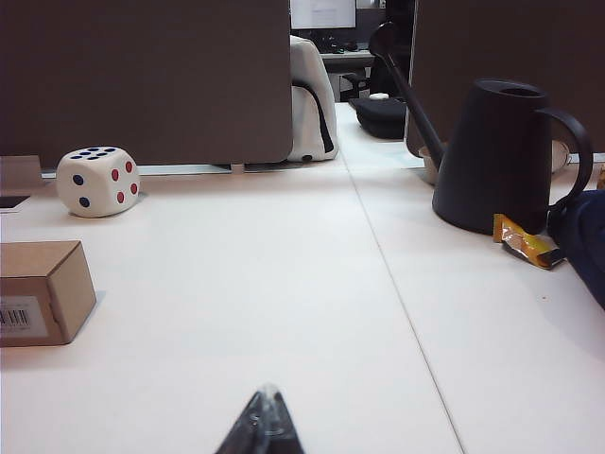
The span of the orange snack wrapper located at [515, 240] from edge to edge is 2.8 cm.
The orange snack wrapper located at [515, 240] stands 2.4 cm high.
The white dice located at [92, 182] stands 7.9 cm high.
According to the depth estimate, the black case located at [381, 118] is 96.2 cm from the camera.
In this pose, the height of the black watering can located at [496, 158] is 20.9 cm.
